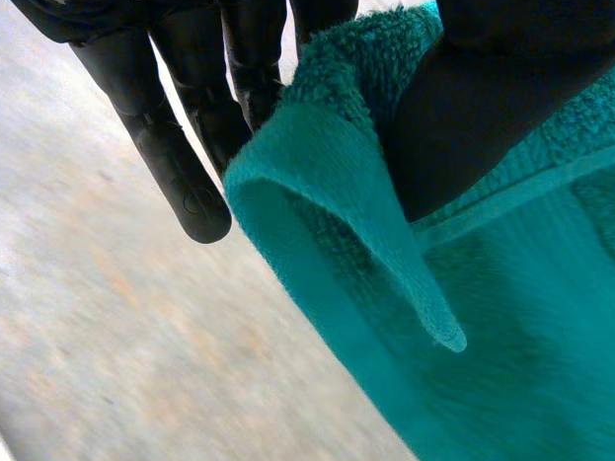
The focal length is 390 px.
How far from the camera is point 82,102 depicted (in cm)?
63.0

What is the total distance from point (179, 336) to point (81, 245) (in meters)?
0.201

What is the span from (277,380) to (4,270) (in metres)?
0.423

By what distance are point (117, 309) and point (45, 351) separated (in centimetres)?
10.8

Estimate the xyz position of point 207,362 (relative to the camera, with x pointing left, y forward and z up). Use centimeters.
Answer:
(13.6, 52.8, -18.1)

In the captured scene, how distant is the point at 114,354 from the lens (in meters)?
0.528

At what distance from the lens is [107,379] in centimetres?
52.0

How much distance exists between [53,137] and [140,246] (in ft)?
0.771

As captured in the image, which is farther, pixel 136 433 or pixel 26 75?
pixel 26 75

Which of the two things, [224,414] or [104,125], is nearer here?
[224,414]

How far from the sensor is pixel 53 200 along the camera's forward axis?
23.01 inches

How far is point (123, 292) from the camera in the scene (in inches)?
21.68

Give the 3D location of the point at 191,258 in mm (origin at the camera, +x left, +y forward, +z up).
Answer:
(170, 566, -40)

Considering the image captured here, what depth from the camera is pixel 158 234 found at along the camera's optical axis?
574mm

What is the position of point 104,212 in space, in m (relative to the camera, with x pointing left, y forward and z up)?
(0.305, 0.581, 0.027)

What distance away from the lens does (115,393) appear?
51.6 centimetres

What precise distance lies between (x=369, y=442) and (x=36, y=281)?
51.7 centimetres

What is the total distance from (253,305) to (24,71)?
1.795 feet

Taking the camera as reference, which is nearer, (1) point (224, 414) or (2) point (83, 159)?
(1) point (224, 414)

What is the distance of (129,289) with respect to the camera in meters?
0.552

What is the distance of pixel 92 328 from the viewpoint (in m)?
0.537
